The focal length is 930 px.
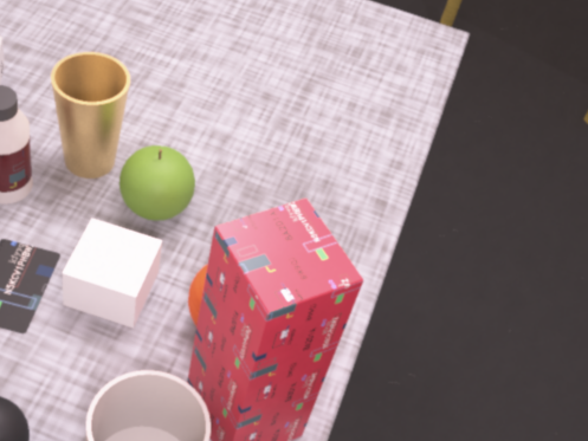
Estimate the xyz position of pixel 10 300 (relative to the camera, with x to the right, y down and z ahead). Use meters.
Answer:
(-0.231, 0.065, 0.743)

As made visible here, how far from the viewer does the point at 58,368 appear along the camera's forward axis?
2.337 ft

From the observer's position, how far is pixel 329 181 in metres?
0.90

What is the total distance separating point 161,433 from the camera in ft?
2.26

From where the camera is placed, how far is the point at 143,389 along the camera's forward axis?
2.126ft

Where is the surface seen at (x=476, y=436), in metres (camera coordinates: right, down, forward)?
(0.293, 0.349, 1.521)

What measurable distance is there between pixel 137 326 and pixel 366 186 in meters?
0.27

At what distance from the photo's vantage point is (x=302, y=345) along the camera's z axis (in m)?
0.59

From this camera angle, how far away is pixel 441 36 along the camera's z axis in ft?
3.53

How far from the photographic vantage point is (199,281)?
0.72 m

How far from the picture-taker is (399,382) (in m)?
1.56
